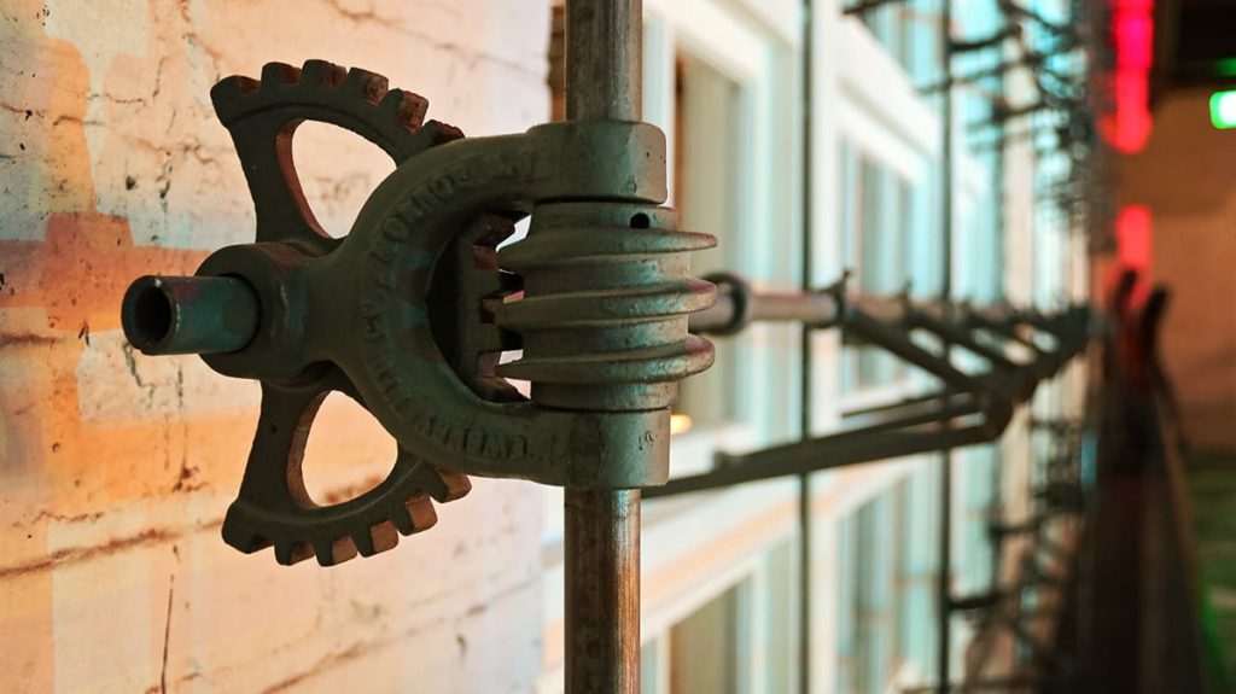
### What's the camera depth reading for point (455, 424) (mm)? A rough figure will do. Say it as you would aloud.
five hundred sixty-nine millimetres

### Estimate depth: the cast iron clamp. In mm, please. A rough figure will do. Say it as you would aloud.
five hundred ninety millimetres

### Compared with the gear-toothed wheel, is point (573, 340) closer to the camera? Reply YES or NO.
YES

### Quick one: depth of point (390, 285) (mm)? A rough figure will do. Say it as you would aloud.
five hundred seventy-eight millimetres

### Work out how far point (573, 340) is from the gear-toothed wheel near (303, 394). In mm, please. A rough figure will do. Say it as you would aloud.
one hundred thirty millimetres

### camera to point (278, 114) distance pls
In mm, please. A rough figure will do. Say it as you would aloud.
six hundred seventeen millimetres

